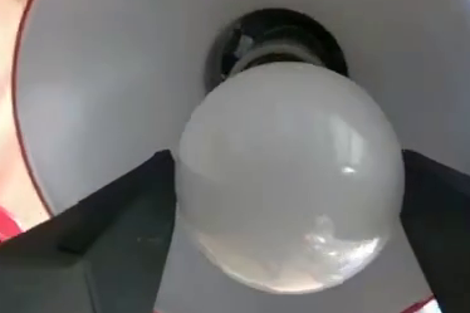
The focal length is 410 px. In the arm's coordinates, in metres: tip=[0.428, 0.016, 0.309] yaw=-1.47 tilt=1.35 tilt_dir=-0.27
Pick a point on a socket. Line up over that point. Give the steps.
Socket: at (273, 47)
Where the gripper would land: (288, 167)
Error right in the image: about -0.004 m
Error up in the image: about 0.048 m
Image right, in the arm's axes = (cos(yaw), sin(yaw)) = (cos(-1.47), sin(-1.47)) = (0.101, -0.995)
Image up, in the arm's axes = (-sin(yaw), cos(yaw)) = (0.995, 0.101)
Move = error right * image right + error up * image up = -0.004 * (0.101, -0.995) + 0.048 * (0.995, 0.101) = (0.047, 0.009) m
New position = tip + move = (0.428, 0.016) + (0.047, 0.009) = (0.475, 0.025) m
Length of the move = sqrt(0.047^2 + 0.009^2) = 0.048 m
Lined up before moving (within 0.02 m)? 0.048 >= 0.02, so no
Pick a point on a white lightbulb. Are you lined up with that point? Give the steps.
White lightbulb: at (288, 172)
Where the gripper would land: (288, 167)
Error right in the image: about -0.013 m
Error up in the image: about -0.013 m
Image right, in the arm's axes = (cos(yaw), sin(yaw)) = (cos(-1.47), sin(-1.47)) = (0.101, -0.995)
Image up, in the arm's axes = (-sin(yaw), cos(yaw)) = (0.995, 0.101)
Move = error right * image right + error up * image up = -0.013 * (0.101, -0.995) + (-0.013) * (0.995, 0.101) = (-0.014, 0.012) m
New position = tip + move = (0.428, 0.016) + (-0.014, 0.012) = (0.414, 0.028) m
Length of the move = sqrt((-0.014)^2 + 0.012^2) = 0.018 m
Lined up (within 0.02 m)? 0.018 < 0.02, so yes
